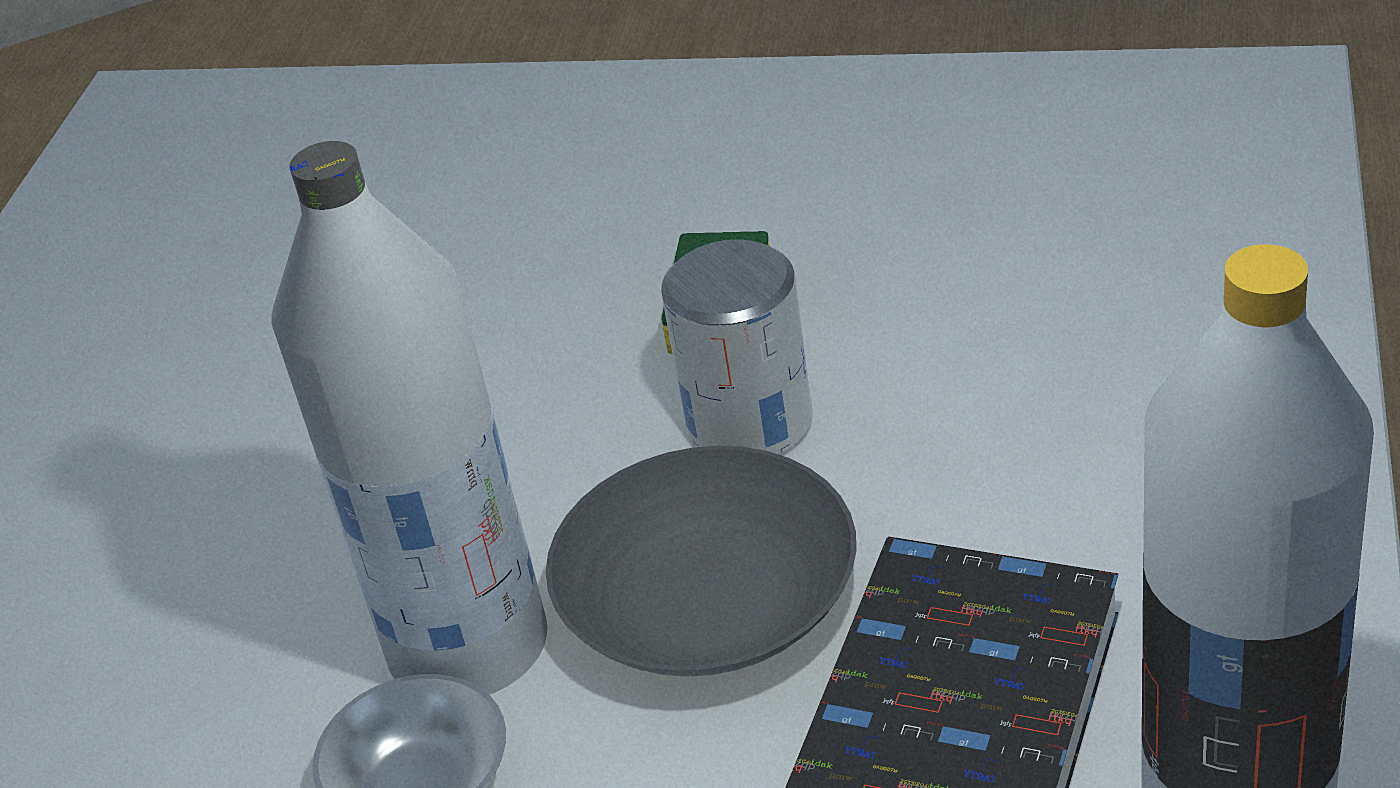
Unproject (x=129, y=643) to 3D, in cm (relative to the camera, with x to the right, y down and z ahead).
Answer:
(-31.4, 13.7, 115.4)

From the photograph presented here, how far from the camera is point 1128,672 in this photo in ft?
3.433

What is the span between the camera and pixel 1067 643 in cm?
102.7

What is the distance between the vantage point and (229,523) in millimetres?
1218

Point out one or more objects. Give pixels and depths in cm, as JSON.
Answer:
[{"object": "bowl", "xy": [701, 560], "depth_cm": 113.9}, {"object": "can", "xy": [738, 346], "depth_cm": 113.8}]

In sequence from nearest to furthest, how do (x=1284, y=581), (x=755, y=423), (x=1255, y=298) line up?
(x=1255, y=298), (x=1284, y=581), (x=755, y=423)

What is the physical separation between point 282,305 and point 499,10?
2128 millimetres

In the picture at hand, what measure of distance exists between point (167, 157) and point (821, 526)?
65.6 centimetres

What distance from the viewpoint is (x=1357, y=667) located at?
1030 millimetres

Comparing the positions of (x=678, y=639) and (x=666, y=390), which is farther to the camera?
(x=666, y=390)

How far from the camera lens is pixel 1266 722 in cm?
88.2

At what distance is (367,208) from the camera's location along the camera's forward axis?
3.059ft

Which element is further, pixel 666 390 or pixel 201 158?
pixel 201 158

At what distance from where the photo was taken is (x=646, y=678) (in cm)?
108.5

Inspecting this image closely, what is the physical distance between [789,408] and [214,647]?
342 millimetres

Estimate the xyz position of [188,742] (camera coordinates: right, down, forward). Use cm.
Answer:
(-26.6, 18.1, 109.3)

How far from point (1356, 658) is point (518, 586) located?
0.419m

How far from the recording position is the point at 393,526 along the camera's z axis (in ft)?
3.306
